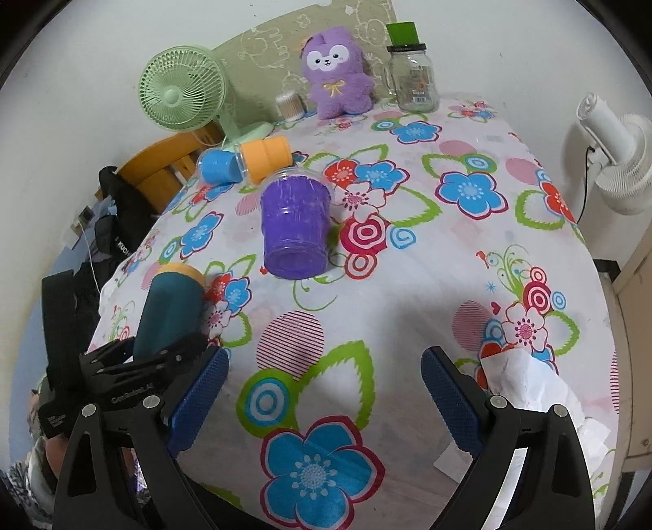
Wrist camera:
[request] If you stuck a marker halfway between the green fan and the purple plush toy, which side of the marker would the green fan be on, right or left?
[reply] left
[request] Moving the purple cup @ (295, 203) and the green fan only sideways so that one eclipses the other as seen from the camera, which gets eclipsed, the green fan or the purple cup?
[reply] the green fan
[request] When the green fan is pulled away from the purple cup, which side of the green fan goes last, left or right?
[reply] right
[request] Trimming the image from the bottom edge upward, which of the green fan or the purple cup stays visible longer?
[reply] the green fan
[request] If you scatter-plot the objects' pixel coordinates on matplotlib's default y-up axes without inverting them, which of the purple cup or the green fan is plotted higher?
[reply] the purple cup
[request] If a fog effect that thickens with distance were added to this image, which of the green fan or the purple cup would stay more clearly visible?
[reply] the purple cup
